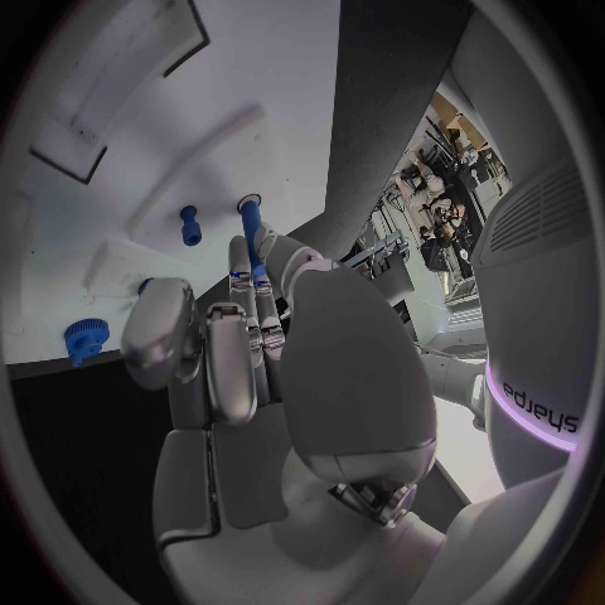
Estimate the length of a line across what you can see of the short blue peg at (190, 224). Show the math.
True size ≈ 2.4 cm
Edge pixels: (188, 205), (193, 245)
Size in the image = √((193 − 188)² + (245 − 205)²) = 40 px
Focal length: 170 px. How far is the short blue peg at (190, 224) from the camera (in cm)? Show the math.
Distance = focal length × true size / size in the image = 170 × 2.4 / 40 = 10.2 cm
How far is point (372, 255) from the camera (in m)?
1.26
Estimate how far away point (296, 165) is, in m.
0.13
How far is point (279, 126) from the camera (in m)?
0.09
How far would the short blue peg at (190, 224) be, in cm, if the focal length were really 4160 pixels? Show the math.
Distance = focal length × true size / size in the image = 4160 × 2.4 / 40 = 249.6 cm
